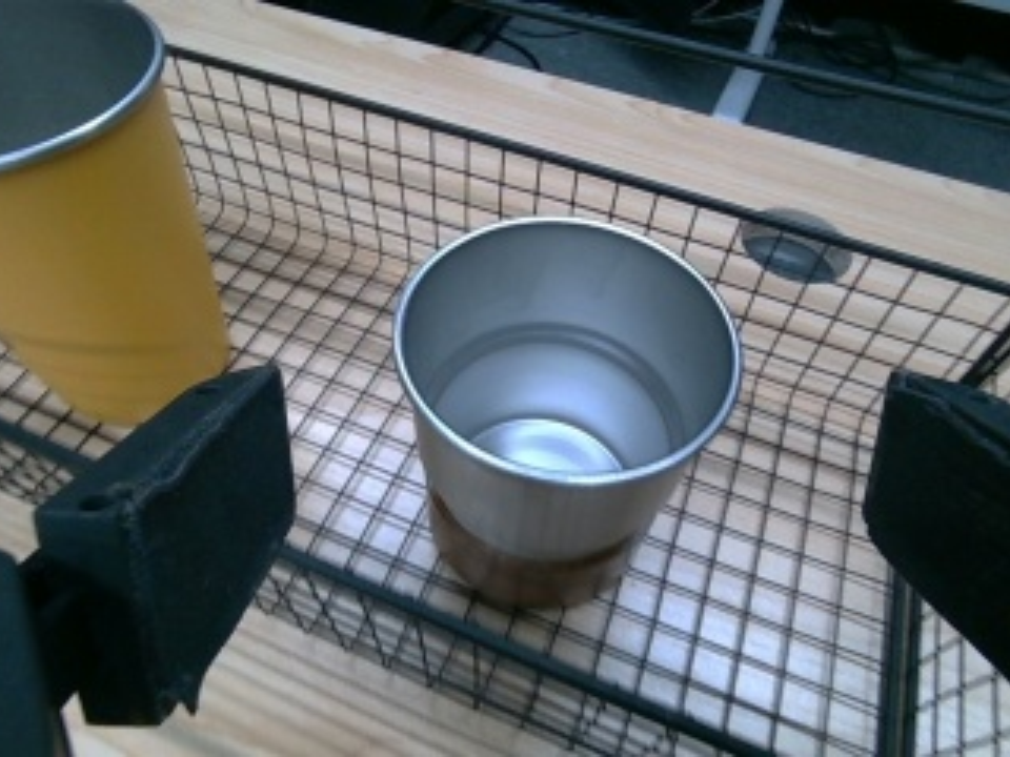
Prompt: Exceeds 4 cm in width: the steel cup? Return a boolean.
Response: True

Prompt: Give me the depth of the steel cup. [cm]
Response: Approx. 22.7 cm

